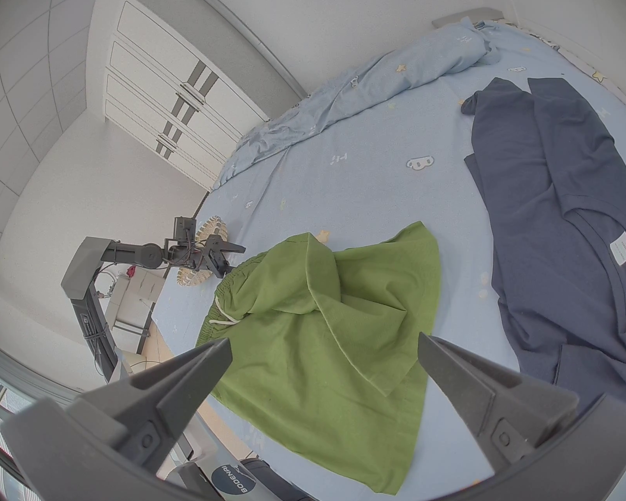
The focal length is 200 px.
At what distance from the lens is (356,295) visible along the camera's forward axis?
27.3cm

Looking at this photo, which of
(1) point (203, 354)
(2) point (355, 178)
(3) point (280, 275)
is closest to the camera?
(1) point (203, 354)

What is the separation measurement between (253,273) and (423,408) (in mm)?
336

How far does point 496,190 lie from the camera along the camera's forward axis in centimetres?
21.1

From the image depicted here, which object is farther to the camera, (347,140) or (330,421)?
(347,140)

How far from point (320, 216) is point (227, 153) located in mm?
1707

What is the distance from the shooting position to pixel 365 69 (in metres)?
0.551

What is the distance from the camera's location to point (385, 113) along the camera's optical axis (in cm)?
46.8

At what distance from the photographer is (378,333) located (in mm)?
211

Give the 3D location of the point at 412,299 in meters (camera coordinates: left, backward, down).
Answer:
(-0.123, -0.233, 0.062)

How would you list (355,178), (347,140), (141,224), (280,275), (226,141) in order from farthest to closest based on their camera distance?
(141,224) > (226,141) > (347,140) > (355,178) > (280,275)

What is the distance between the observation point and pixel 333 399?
0.231 meters

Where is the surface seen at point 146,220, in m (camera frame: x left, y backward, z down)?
(2.496, -2.507, -0.430)

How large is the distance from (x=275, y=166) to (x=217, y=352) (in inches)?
30.79

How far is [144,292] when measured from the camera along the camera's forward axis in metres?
2.450

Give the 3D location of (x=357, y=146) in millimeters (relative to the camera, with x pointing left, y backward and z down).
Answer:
(-112, -472, -265)

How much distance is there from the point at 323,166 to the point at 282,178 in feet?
0.610

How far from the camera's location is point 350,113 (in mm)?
571

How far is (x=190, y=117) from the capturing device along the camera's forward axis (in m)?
1.332

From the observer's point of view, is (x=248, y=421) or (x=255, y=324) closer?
(x=248, y=421)

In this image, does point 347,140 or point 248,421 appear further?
point 347,140

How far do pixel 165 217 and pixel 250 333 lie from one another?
3243 millimetres

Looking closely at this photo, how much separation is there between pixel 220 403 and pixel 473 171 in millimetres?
650
